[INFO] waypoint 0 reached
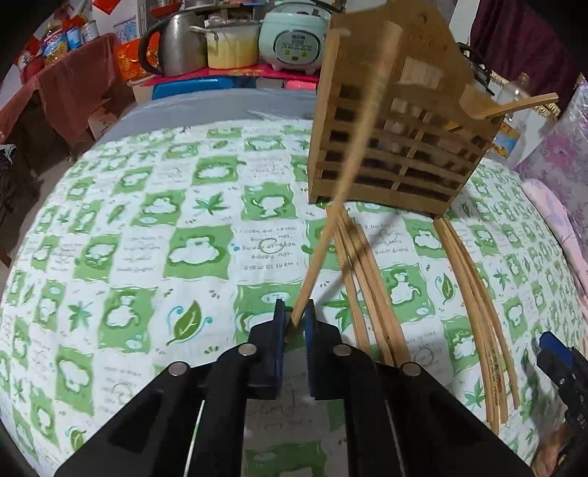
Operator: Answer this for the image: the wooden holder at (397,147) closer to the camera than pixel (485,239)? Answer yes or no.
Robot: yes
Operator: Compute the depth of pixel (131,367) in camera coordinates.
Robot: 3.6 inches
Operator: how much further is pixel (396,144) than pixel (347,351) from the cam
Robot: 2.3 inches
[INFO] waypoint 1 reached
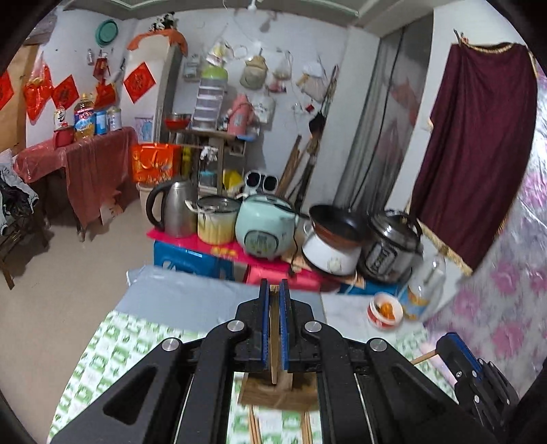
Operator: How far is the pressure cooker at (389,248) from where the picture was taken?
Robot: 27.0 inches
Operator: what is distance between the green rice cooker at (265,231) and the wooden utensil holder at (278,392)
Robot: 19.4 inches
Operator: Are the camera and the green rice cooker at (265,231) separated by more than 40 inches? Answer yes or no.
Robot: no
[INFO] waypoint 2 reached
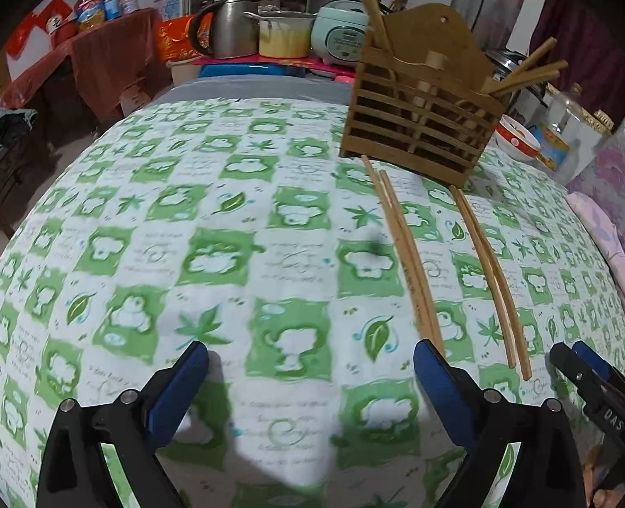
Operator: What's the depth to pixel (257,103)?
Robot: 12.5 inches
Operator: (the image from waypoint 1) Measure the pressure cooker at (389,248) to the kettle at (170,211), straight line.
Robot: 32.2 inches
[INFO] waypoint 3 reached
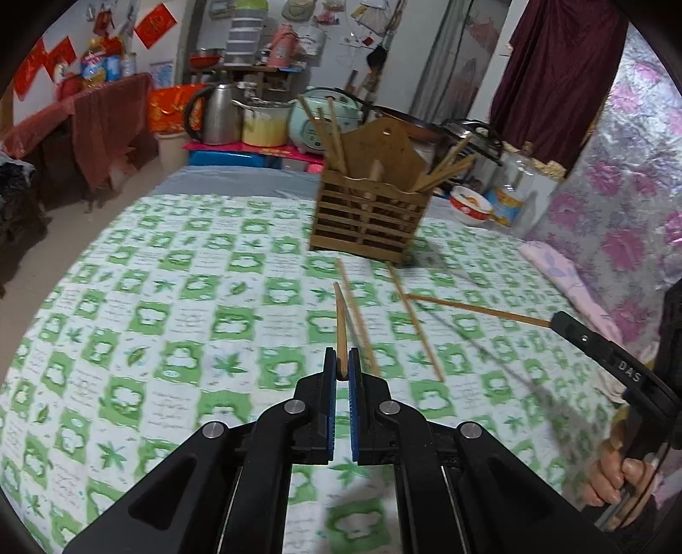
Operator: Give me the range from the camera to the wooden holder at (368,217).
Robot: 13.1 inches
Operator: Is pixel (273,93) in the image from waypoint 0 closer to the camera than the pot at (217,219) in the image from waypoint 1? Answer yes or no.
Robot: yes
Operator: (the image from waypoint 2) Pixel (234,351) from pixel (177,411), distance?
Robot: 1.8 inches
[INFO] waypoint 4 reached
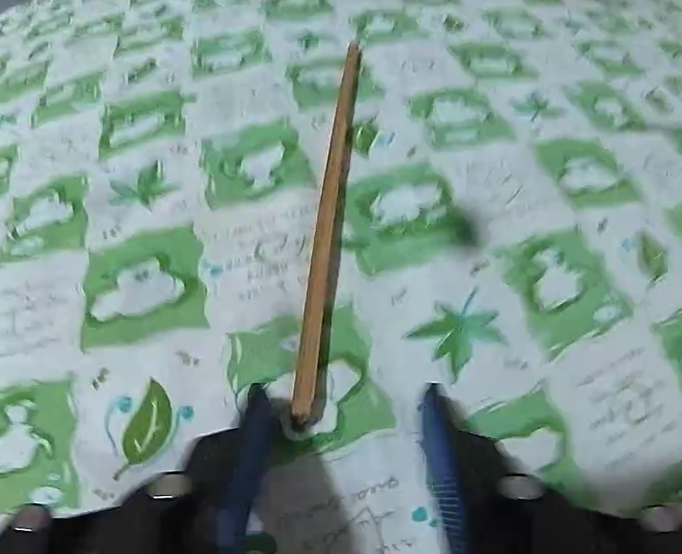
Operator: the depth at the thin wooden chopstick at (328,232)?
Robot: 6.3 inches
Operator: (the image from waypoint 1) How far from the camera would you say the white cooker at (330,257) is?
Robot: 27.4 inches
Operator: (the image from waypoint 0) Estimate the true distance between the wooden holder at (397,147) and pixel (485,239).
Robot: 6.4 inches
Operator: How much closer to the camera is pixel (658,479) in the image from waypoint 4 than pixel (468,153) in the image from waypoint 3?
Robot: 23.1 inches
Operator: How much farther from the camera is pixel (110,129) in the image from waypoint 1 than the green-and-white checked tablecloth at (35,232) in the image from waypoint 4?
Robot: 36.9 inches
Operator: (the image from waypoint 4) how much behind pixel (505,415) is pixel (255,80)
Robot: 3.6 inches
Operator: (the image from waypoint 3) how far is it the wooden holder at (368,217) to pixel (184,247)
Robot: 9.8 inches
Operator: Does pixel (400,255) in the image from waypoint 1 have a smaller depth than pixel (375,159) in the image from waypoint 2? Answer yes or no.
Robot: no
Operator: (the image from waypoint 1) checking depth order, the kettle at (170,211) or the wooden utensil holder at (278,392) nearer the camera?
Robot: the wooden utensil holder
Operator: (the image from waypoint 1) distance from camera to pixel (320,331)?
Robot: 3.0 inches
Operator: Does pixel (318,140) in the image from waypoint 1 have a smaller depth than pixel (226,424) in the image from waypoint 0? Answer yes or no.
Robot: no
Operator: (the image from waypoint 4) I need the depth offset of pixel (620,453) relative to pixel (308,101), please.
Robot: -3.6 inches
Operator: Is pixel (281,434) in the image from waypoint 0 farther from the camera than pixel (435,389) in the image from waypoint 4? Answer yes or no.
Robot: no
